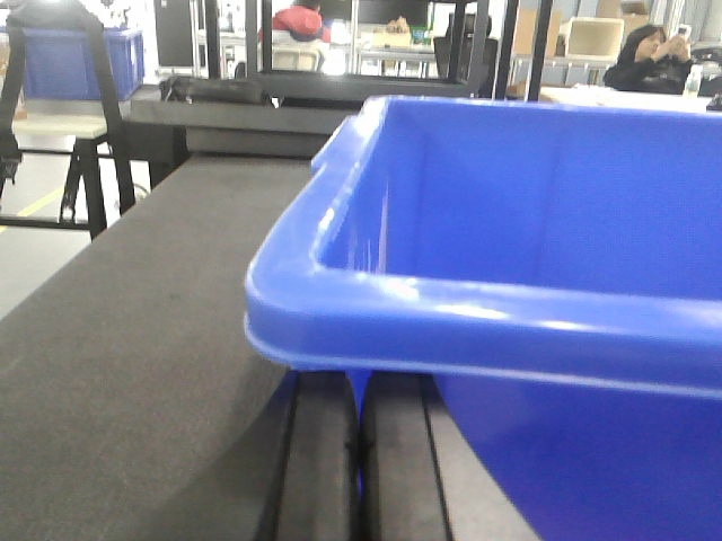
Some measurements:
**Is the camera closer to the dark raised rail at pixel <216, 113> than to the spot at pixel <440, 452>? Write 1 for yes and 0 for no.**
0

